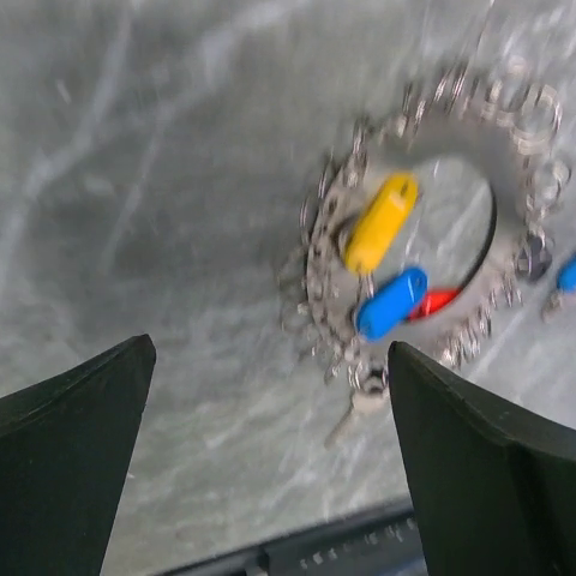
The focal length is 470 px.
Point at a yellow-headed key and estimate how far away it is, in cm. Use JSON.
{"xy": [375, 233], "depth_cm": 20.4}
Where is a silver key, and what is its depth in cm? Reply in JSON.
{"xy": [366, 402], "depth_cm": 27.5}
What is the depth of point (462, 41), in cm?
19.0
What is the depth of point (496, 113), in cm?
21.7
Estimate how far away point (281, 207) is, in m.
0.187
